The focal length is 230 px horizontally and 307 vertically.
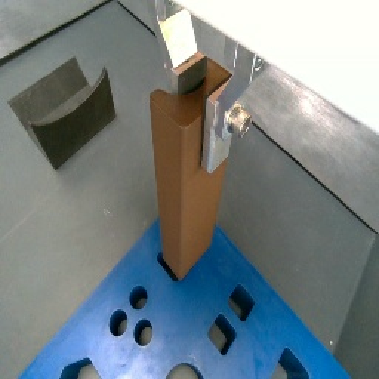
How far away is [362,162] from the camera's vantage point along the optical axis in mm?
343

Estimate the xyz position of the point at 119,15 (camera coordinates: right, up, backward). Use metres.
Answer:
(-0.149, 0.298, -0.519)

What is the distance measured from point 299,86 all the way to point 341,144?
94 mm

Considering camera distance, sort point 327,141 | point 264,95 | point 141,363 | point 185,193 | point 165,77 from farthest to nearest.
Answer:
1. point 165,77
2. point 264,95
3. point 327,141
4. point 141,363
5. point 185,193

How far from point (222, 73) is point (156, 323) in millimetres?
187

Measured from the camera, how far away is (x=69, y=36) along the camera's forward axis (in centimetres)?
48.1

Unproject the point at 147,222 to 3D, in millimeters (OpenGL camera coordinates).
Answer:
(-54, -34, -330)

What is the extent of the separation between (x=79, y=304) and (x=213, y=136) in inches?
9.70

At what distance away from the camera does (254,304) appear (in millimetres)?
248

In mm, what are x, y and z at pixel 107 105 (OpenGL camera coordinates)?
(-126, 103, -373)

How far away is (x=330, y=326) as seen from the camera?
290mm

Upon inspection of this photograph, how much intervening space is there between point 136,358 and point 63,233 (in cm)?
17.3

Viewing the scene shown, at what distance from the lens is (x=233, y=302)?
0.29 m

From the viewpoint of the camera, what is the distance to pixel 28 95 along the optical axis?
14.47 inches

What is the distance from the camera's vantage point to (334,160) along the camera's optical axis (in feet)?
1.18

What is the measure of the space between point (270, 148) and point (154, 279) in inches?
10.31

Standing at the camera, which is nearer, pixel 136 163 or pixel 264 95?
pixel 136 163

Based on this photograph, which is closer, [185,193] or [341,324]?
[185,193]

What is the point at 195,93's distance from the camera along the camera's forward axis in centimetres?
13.8

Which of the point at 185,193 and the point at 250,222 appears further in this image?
the point at 250,222

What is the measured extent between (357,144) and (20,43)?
1.985ft

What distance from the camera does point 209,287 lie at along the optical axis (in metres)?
0.25

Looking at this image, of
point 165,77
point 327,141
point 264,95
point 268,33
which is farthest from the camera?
point 165,77
